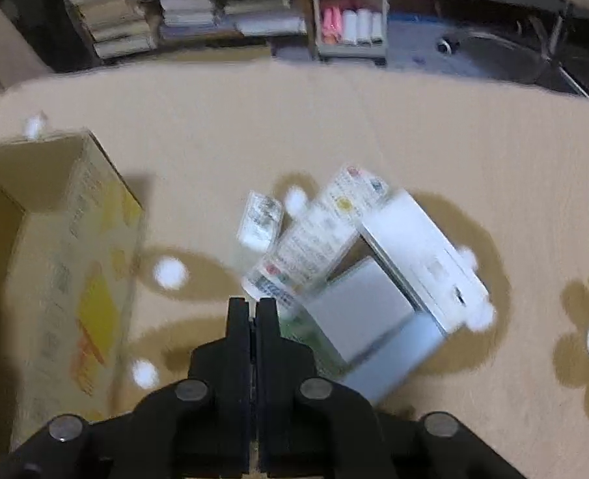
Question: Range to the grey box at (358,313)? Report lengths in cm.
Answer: 25.9 centimeters

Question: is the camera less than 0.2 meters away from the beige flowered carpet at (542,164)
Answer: no

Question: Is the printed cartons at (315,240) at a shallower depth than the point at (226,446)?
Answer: no

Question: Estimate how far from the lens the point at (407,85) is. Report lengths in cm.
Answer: 39.4 centimeters

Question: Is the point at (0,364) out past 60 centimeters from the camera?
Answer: no

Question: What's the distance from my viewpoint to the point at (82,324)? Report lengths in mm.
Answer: 229 millimeters

